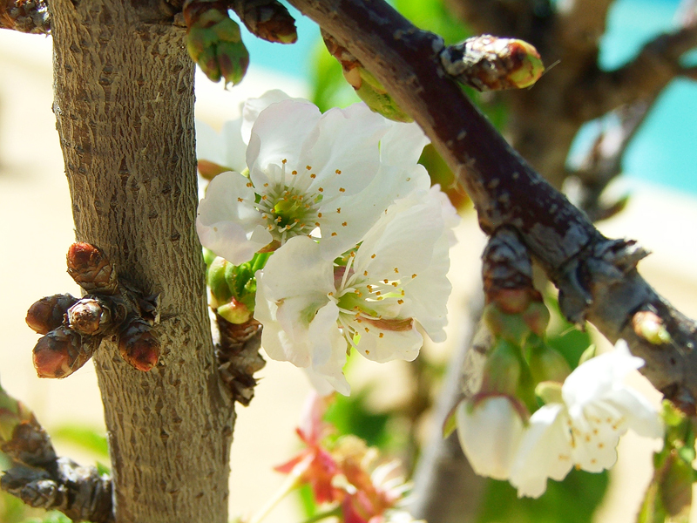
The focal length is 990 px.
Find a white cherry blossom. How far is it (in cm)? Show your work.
Position in the image: (308, 178)
Opposite edges: (197, 221), (423, 136)
Size in the image = sqrt((423 - 197)**2 + (221 - 136)**2) = 241 px
True size ~ 3.3 cm
Depth = focal length * true size / size in the image = 990 * 3.3 / 241 = 13.6 cm
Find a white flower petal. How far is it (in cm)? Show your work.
Position in the image: (367, 207)
Opposite edges: (320, 244), (422, 166)
Size in the image = sqrt((422 - 320)**2 + (244 - 166)**2) = 128 px
True size ~ 1.7 cm
Depth = focal length * true size / size in the image = 990 * 1.7 / 128 = 13.1 cm
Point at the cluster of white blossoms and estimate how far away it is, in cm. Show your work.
Position in the image: (330, 232)
Opposite edges: (254, 101), (409, 360)
Size in the image = sqrt((409 - 254)**2 + (360 - 101)**2) = 302 px
True size ~ 4.2 cm
Depth = focal length * true size / size in the image = 990 * 4.2 / 302 = 13.8 cm
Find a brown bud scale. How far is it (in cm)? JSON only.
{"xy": [49, 312], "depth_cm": 12.3}
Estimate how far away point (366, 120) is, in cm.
13.7
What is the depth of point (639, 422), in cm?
12.5
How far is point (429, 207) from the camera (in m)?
0.13
